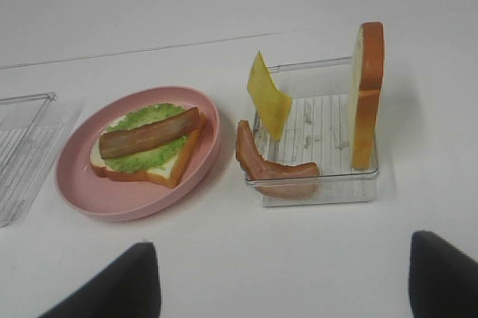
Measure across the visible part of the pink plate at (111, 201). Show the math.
Real size ≈ 19.7 cm
Edge pixels: (60, 194), (218, 115)
Apparent size = √((218 − 60)² + (194 − 115)²) = 177 px
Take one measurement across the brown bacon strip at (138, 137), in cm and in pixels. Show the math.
Real size ≈ 12.1 cm
Edge pixels: (99, 149), (199, 120)
Apparent size = √((199 − 99)² + (149 − 120)²) = 104 px
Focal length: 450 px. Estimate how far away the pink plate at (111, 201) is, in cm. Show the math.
Distance = focal length × real size ÷ apparent size = 450 × 19.7 ÷ 177 = 50.1 cm
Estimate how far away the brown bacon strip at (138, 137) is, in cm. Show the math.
Distance = focal length × real size ÷ apparent size = 450 × 12.1 ÷ 104 = 52.4 cm
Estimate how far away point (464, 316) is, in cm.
8.9
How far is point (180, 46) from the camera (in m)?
0.703
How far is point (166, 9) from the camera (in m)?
0.792
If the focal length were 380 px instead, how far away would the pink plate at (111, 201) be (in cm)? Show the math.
Distance = focal length × real size ÷ apparent size = 380 × 19.7 ÷ 177 = 42.3 cm
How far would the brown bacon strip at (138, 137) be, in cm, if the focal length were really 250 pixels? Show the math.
Distance = focal length × real size ÷ apparent size = 250 × 12.1 ÷ 104 = 29.1 cm
